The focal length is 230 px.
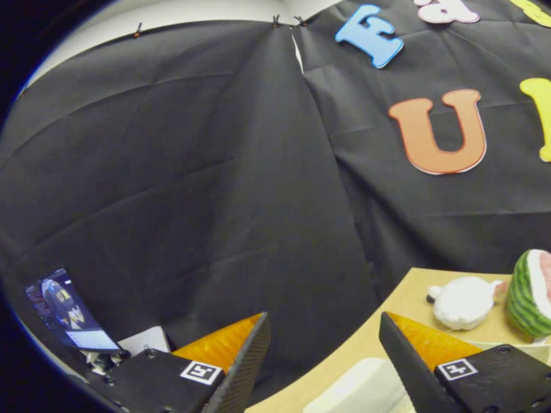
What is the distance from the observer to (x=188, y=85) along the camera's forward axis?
2.347 feet

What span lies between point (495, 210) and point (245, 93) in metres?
1.010

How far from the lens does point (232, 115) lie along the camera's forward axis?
77.9 centimetres

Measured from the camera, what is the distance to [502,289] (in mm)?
297

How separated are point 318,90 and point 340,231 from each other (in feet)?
2.355

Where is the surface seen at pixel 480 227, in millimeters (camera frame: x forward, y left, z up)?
(518, -652, -73)

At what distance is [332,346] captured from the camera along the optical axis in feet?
2.911

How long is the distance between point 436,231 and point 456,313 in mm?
424

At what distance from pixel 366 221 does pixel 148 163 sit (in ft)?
2.924

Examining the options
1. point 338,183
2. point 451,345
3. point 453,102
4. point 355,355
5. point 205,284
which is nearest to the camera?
point 451,345

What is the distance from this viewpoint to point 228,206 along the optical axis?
31.14 inches

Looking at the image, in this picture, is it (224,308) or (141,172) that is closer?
(141,172)

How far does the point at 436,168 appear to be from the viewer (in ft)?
2.018

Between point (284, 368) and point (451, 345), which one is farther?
point (284, 368)

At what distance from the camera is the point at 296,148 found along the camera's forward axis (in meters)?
0.849

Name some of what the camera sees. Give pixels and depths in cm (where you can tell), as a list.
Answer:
- lit screen (65,309)
- toy watermelon wedge (534,293)
- small white soft toy (462,301): 32.7 cm
- pale wooden tabletop (295,409)

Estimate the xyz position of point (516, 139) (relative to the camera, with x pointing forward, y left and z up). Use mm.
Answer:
(347, -673, 247)

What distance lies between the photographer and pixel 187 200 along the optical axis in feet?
2.463
